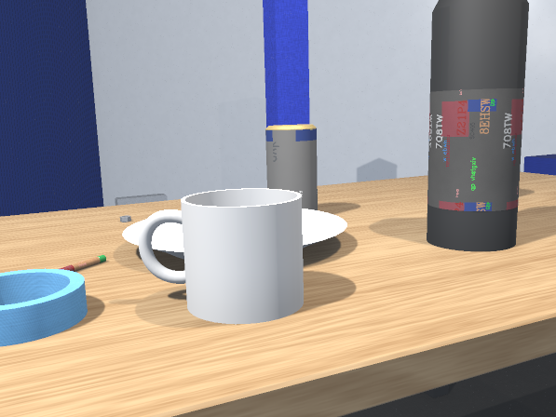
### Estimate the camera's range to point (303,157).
It's roughly 0.70 meters from the lens.

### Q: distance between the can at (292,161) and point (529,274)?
Around 0.32 meters.

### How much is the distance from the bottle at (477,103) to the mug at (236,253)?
Just about 0.29 meters.

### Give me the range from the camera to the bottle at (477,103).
Estimated at 0.52 meters.

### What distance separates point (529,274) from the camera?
Roughly 0.47 meters from the viewpoint.

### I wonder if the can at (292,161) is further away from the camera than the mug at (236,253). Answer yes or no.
Yes

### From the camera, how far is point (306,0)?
Roughly 2.00 meters from the viewpoint.

